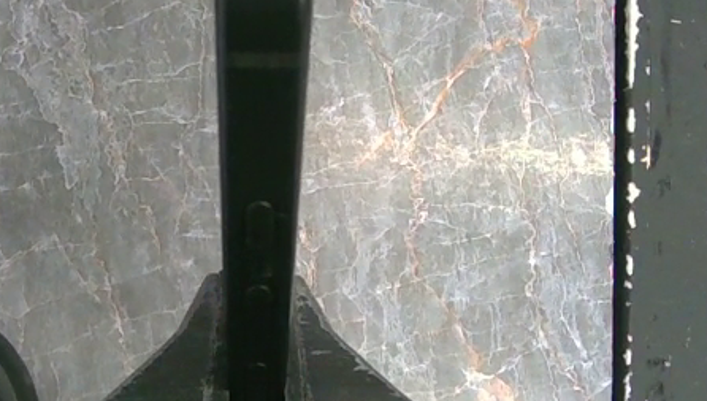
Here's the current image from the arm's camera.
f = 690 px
The real-world distance between the spot at <496, 205> and the spot at <194, 18> is approximately 6.4 inches.
From the lens, the spot at <496, 205> is about 12.6 inches away.
In this image, the depth of the spot at <443, 156> is roughly 12.5 inches.
The distance between the lens and the spot at <653, 87> is 13.3 inches.
The spot at <200, 37> appears at a camera distance of 12.1 inches.
The distance from the spot at <443, 156> to the spot at <191, 16> is 5.2 inches.
Seen from the camera, the spot at <191, 16> lies at a depth of 12.1 inches.
